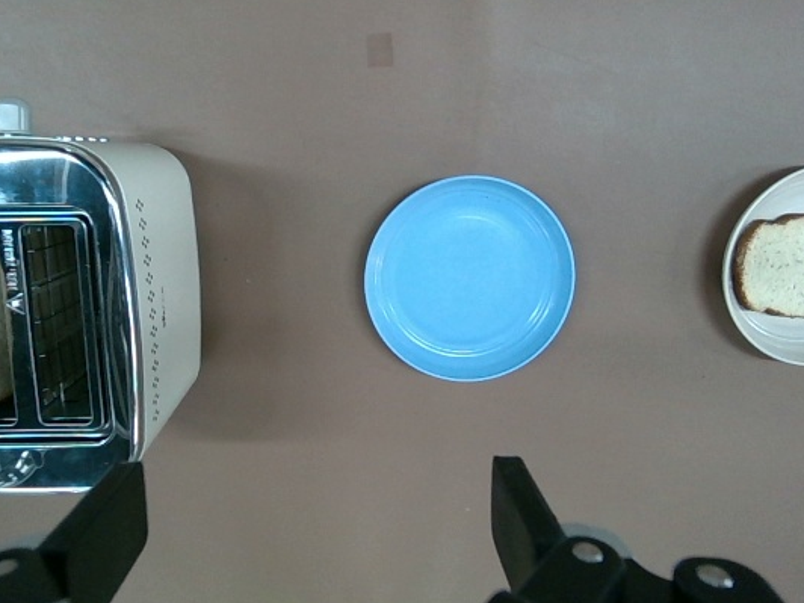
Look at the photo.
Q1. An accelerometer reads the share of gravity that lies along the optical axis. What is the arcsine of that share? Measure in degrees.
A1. 75°

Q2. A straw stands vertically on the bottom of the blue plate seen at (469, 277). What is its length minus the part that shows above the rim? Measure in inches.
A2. 0.6 in

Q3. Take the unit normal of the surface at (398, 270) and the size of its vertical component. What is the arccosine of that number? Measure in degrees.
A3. 10°

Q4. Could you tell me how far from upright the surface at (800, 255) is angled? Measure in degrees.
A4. 88°

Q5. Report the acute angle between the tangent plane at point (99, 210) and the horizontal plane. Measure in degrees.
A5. 7°

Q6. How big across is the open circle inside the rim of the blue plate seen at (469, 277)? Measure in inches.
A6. 7.3 in

